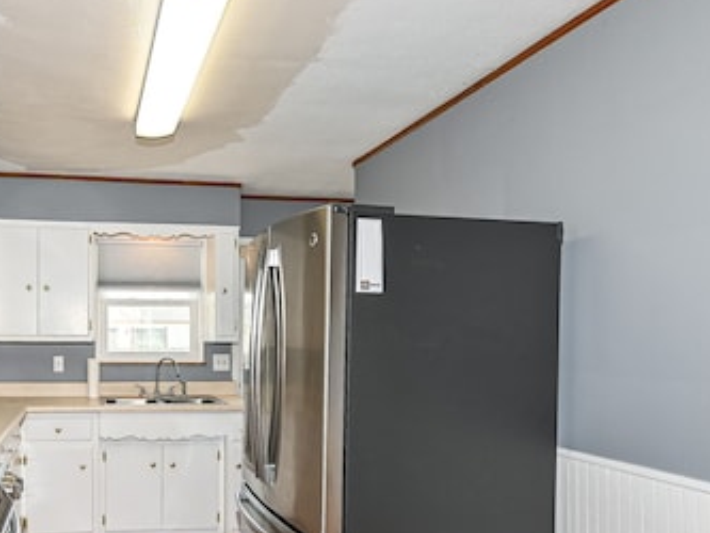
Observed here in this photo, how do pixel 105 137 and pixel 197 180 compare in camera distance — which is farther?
pixel 197 180

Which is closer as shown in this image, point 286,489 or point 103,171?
point 286,489

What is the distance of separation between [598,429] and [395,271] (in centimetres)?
88

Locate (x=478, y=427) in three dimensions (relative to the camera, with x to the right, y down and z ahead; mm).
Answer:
(403, 537, 2631)

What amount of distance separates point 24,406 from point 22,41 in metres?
2.58

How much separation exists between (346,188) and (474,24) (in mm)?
3139

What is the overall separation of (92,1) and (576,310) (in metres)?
1.97

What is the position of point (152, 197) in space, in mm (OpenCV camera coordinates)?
(-1463, -499, 5495)

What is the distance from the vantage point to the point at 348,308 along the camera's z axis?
2474 mm

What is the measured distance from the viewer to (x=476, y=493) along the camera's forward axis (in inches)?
103

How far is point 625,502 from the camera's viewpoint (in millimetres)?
2454

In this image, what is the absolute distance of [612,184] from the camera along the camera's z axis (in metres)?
2.71

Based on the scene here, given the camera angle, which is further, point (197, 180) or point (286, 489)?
point (197, 180)

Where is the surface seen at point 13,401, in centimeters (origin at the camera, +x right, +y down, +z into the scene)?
(-224, 89, 485)

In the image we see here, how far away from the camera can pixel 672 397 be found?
2.40 m

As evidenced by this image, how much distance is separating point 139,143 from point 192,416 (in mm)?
1781

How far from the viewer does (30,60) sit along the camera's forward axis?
306 centimetres

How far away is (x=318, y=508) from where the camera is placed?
8.27 ft

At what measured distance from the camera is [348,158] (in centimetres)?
501

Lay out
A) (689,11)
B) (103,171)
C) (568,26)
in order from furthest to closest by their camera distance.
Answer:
(103,171)
(568,26)
(689,11)

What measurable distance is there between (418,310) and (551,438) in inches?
26.0

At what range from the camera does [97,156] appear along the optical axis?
15.5 ft

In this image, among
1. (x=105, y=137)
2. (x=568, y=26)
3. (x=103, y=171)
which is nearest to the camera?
(x=568, y=26)
